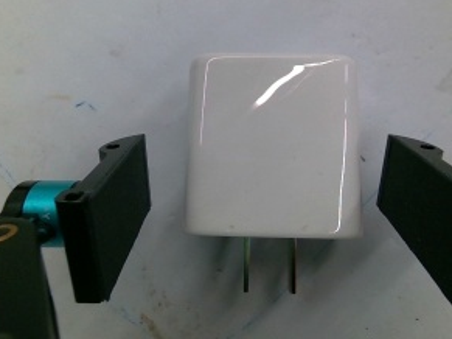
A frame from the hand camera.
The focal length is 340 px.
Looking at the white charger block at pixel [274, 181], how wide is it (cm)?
4.3cm
